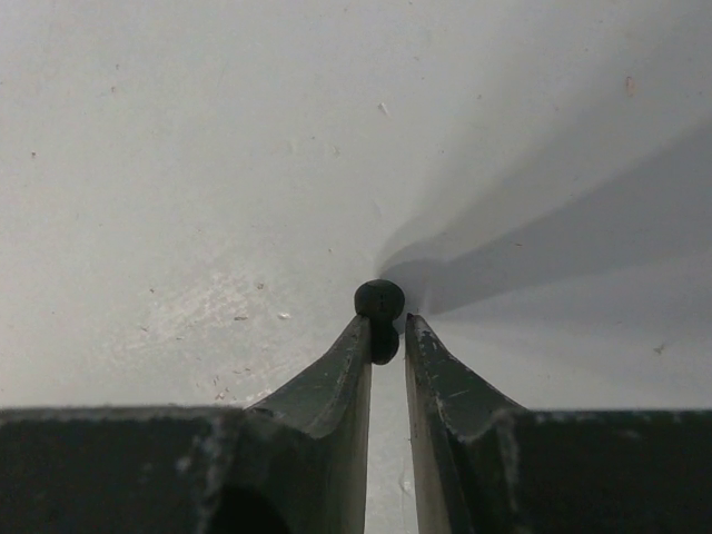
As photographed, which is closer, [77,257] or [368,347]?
[368,347]

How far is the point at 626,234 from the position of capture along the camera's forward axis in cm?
12.3

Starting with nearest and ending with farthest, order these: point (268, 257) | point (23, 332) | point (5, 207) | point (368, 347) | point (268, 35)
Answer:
1. point (368, 347)
2. point (268, 35)
3. point (268, 257)
4. point (5, 207)
5. point (23, 332)

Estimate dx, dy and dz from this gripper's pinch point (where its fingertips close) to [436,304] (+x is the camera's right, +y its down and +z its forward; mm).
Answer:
(16, -6, 2)

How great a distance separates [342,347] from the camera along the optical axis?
113 mm

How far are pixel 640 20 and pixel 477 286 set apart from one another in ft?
0.263

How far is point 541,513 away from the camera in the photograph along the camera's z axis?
0.099 ft

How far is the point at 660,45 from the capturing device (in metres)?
0.109

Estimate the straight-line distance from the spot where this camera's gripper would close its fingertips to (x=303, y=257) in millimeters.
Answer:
39

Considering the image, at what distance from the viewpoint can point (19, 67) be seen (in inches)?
7.58

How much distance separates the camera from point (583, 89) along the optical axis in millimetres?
118

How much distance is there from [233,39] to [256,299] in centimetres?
8.8

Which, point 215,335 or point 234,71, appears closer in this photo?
point 234,71

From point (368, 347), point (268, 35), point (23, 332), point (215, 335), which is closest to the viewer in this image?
point (368, 347)

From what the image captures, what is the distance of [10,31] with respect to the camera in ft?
0.620

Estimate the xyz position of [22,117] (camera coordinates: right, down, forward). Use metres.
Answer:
(-0.133, -0.060, 0.200)

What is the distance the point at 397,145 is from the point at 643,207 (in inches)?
2.75

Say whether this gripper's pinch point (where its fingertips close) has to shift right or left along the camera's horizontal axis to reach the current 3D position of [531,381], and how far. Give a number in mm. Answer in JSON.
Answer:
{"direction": "right", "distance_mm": 45}

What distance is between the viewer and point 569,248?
130 mm

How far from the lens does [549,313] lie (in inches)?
5.42

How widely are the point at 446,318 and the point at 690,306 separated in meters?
0.068

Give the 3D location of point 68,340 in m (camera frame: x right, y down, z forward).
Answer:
(-0.133, 0.034, 0.231)

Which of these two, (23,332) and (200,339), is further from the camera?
(23,332)

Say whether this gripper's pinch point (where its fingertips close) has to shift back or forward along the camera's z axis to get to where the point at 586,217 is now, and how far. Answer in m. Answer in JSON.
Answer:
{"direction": "back", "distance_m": 0.023}

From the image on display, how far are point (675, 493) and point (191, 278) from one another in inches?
7.12

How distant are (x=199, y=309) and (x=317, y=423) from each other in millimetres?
136

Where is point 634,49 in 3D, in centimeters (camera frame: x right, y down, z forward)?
(6.8, -5.3, 11.1)
